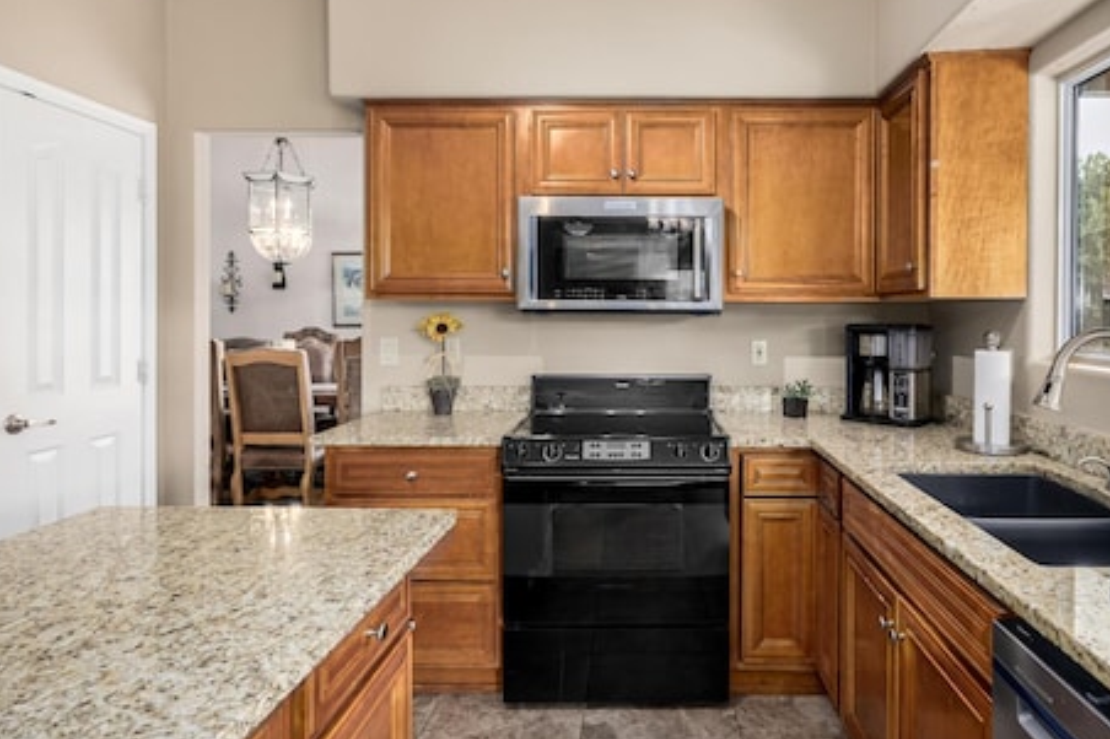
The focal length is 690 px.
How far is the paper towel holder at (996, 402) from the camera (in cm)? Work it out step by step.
Endpoints: (986, 333), (1005, 456)
Actual span ≈ 37.7 cm
Span in the image = √((1005 − 986)² + (456 − 333)²) = 124 px
Depth = focal length × actual span ÷ span in the image = 690 × 37.7 ÷ 124 = 209.8 cm
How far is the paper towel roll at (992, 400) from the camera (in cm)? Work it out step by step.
Endpoints: (993, 349), (991, 453)
Actual span ≈ 31.6 cm
Span in the image = √((993 − 991)² + (453 − 349)²) = 104 px
Depth = focal length × actual span ÷ span in the image = 690 × 31.6 ÷ 104 = 209.7 cm
